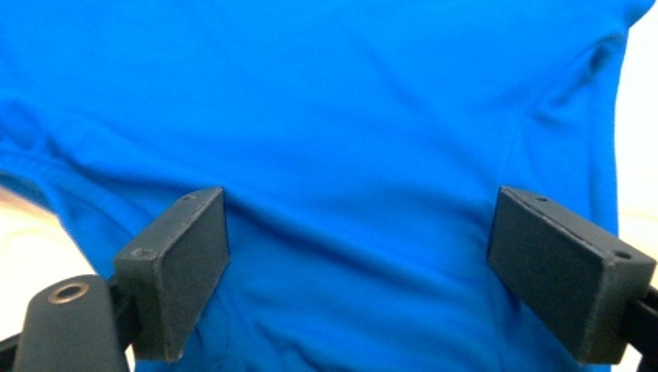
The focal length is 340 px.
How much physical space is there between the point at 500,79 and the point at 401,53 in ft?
0.128

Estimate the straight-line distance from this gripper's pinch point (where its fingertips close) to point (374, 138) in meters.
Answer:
0.023

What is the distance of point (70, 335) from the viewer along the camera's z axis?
4.8 centimetres

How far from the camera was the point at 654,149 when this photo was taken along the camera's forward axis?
0.121 meters

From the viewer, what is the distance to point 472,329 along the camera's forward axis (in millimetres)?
89

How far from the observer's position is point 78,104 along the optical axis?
0.399ft

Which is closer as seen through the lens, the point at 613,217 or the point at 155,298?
the point at 155,298

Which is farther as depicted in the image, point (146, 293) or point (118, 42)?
point (118, 42)

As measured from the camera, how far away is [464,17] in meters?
0.144

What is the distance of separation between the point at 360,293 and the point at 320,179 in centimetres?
3.6

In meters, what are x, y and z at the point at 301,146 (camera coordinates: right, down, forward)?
(-0.009, -0.013, 0.112)

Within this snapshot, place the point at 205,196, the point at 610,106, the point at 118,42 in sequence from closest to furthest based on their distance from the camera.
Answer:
the point at 205,196 → the point at 610,106 → the point at 118,42

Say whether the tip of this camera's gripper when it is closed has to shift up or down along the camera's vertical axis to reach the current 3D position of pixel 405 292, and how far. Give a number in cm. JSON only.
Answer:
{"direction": "down", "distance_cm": 2.3}

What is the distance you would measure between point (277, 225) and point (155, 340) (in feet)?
0.139

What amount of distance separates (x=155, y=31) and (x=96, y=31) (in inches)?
1.02

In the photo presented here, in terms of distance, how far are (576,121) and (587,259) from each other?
69 millimetres

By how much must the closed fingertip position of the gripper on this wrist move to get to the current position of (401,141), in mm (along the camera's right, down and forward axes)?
(15, -21, 0)

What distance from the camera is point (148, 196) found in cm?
10.1

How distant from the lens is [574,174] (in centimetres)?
10.1

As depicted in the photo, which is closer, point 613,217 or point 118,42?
point 613,217

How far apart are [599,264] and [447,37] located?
10.9cm

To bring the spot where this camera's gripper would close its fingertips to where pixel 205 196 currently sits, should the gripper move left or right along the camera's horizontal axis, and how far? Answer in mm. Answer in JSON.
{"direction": "left", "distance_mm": 42}

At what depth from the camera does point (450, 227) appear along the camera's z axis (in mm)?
99

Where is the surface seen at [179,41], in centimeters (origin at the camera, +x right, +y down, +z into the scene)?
(-6.3, -6.1, 14.2)

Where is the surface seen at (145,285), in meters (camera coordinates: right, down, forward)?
(-0.033, 0.018, 0.061)

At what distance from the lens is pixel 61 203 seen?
95 mm

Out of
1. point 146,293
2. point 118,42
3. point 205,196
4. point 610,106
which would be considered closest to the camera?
point 146,293
